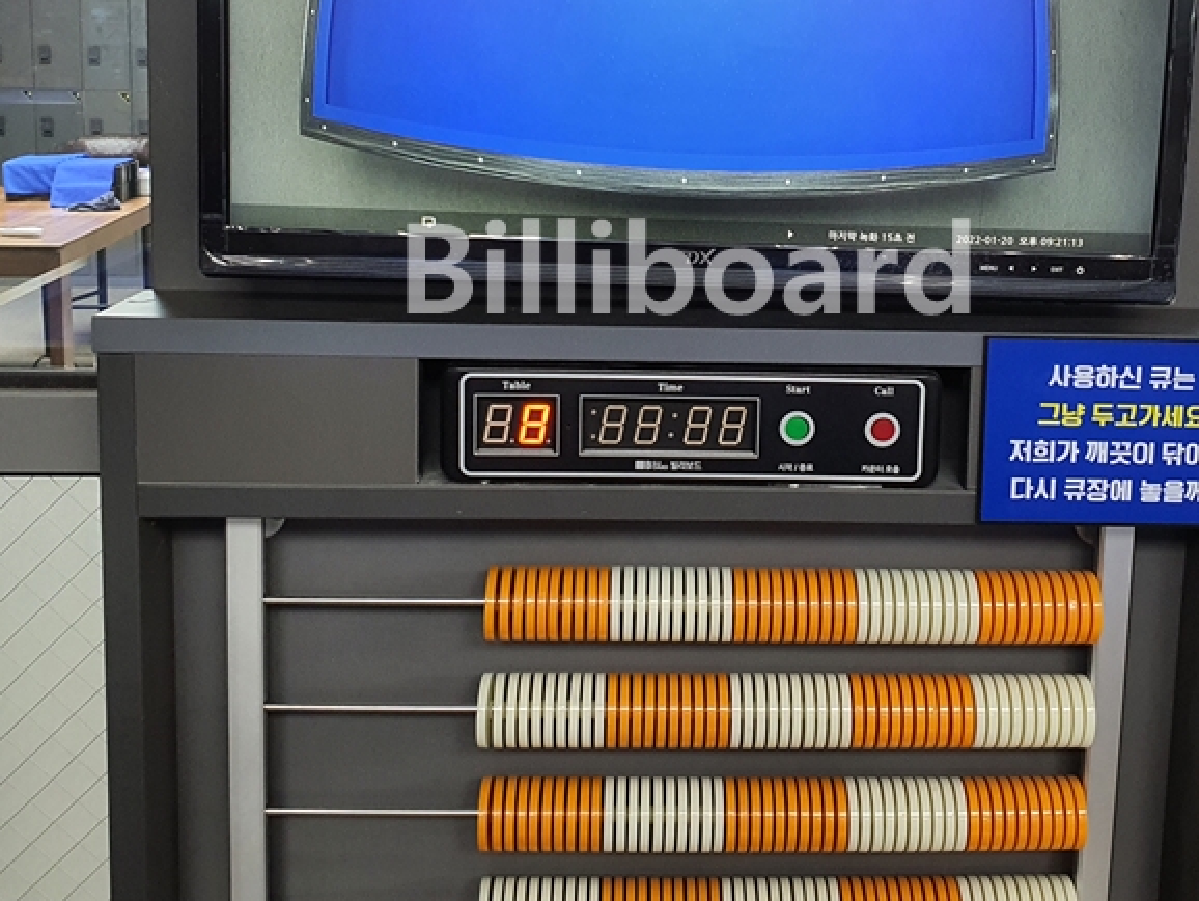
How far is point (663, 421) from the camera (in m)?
0.763
